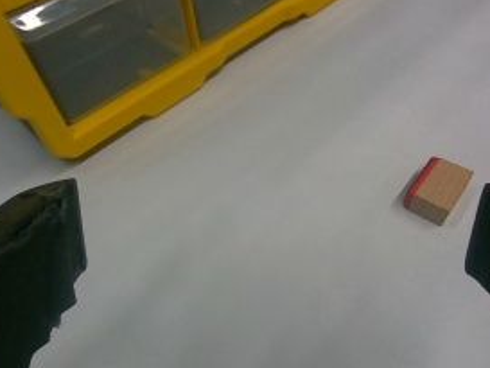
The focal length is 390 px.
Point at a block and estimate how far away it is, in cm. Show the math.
Location: (440, 189)
Opposite edges: (420, 215), (452, 162)
Size in the image = sqrt((452 - 420)**2 + (215 - 162)**2) = 62 px
Actual size ~ 3.8 cm
Depth = focal length * actual size / size in the image = 390 * 3.8 / 62 = 23.9 cm
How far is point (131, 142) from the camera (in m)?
0.292
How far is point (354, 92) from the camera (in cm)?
30.3
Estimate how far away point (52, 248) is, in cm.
7.5
